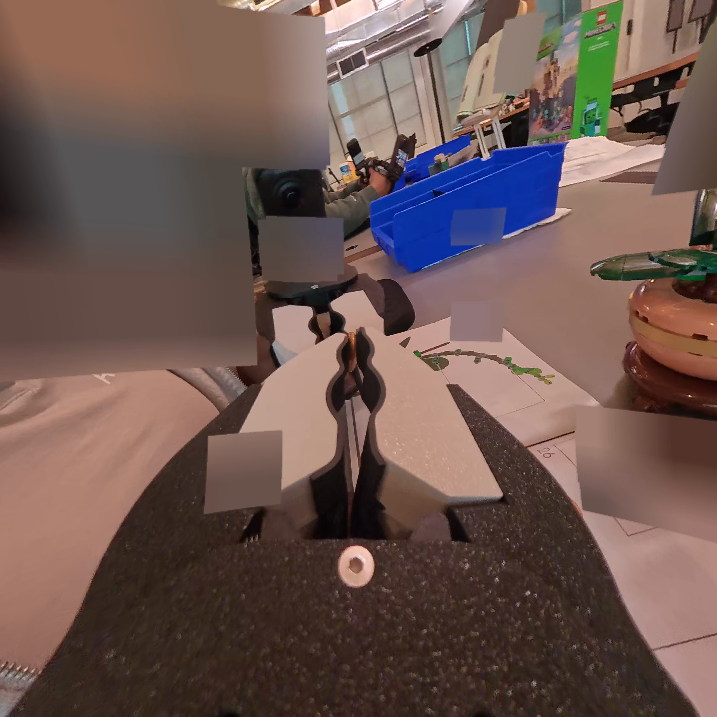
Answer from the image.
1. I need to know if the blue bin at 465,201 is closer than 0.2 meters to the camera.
Nope.
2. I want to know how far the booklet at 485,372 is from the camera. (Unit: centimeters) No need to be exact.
Close to 27 centimeters.
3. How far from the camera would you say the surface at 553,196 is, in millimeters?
486 millimeters from the camera.
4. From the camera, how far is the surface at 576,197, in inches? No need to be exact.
I'd estimate 22 inches.
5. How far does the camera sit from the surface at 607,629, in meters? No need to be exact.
Approximately 0.05 meters.
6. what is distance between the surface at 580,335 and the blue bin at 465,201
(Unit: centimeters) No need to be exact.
Roughly 30 centimeters.
